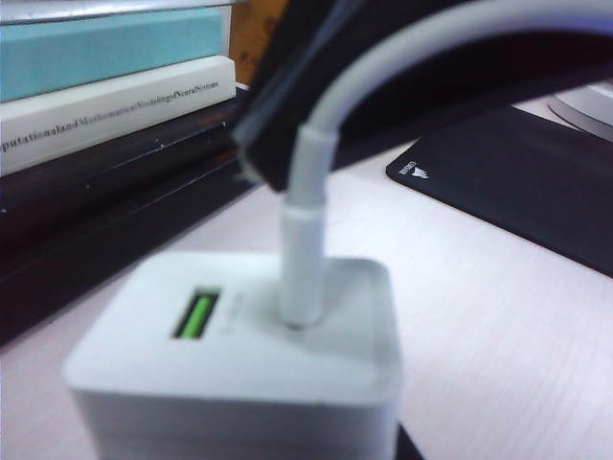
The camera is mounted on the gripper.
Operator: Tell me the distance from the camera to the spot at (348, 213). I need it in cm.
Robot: The spot at (348, 213) sits about 29.1 cm away.
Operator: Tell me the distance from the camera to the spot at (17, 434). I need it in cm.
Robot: The spot at (17, 434) sits about 14.3 cm away.
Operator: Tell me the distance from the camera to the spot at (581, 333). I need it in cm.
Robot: The spot at (581, 333) sits about 23.9 cm away.
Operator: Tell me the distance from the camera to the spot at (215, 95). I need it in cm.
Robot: The spot at (215, 95) sits about 26.5 cm away.
